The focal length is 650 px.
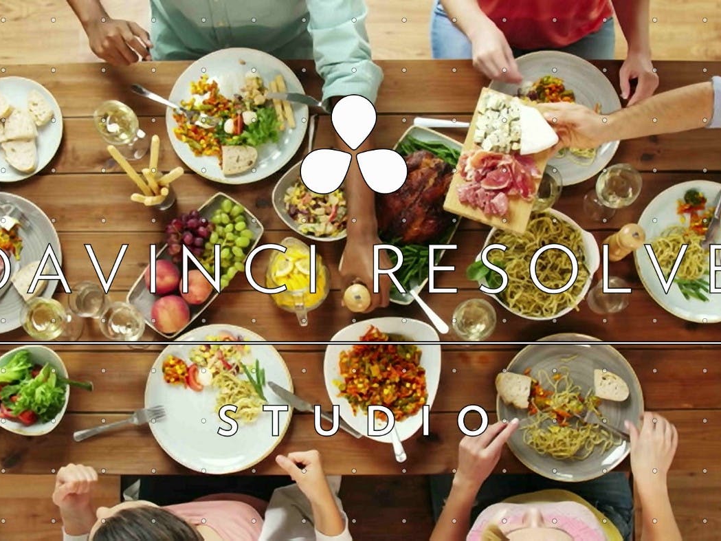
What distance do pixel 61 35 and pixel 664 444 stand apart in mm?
2121

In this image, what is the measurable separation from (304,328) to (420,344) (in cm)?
23

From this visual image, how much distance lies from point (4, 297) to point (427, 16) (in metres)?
1.54

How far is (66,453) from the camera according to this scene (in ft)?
4.27

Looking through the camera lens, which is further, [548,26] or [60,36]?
[60,36]

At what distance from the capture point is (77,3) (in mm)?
1405

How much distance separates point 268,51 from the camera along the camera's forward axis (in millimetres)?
1572

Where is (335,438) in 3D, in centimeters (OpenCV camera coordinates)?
(-5, 33, 129)

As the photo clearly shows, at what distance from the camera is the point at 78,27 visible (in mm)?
2169

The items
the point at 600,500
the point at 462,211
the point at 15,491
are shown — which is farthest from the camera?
the point at 15,491

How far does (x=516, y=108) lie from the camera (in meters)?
1.26

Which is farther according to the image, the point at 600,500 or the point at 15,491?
the point at 15,491

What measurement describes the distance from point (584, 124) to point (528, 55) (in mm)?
221

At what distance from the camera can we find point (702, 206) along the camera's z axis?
1.33m

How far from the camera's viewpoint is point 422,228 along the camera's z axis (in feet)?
4.19

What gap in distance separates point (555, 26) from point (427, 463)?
1.04m

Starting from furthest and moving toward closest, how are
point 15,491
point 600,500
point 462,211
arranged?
point 15,491, point 600,500, point 462,211

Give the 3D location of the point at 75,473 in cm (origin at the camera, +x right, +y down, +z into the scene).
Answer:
(-56, 40, 127)

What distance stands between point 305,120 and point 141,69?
1.21ft

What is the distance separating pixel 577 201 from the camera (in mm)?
1346

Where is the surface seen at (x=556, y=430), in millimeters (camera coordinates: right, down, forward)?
(379, 310, 1271)

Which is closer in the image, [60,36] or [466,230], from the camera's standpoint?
[466,230]

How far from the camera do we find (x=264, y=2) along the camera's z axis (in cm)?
139
